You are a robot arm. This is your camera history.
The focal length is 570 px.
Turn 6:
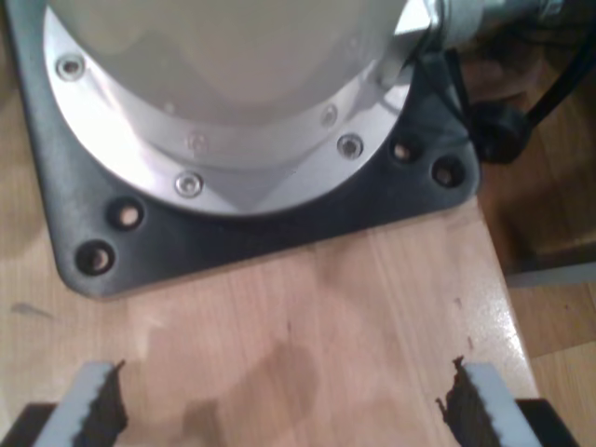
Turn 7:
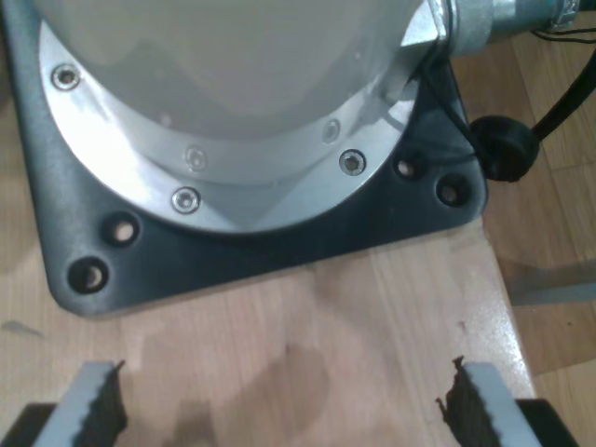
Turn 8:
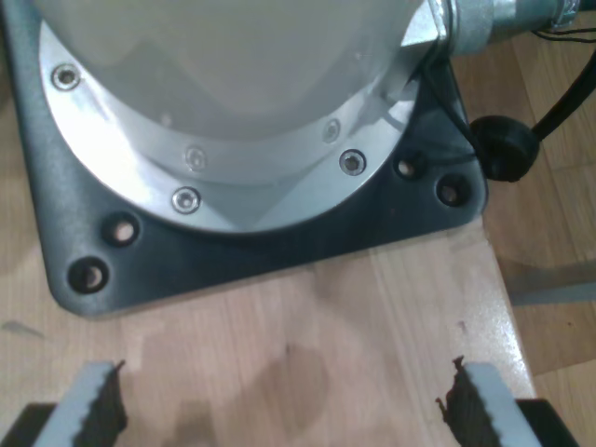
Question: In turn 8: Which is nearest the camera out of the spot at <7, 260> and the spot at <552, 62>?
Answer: spot at <7, 260>

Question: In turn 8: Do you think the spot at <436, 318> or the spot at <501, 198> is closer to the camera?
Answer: spot at <436, 318>

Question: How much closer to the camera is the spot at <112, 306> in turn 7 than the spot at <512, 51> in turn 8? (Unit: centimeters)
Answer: 88.7

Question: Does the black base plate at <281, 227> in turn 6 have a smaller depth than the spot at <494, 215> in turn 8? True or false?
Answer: True.

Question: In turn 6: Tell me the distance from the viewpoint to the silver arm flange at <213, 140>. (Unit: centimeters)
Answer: 16.9

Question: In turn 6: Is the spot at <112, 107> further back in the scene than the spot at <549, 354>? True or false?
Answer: False.

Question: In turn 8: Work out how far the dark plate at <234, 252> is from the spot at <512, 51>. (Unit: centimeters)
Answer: 103.1

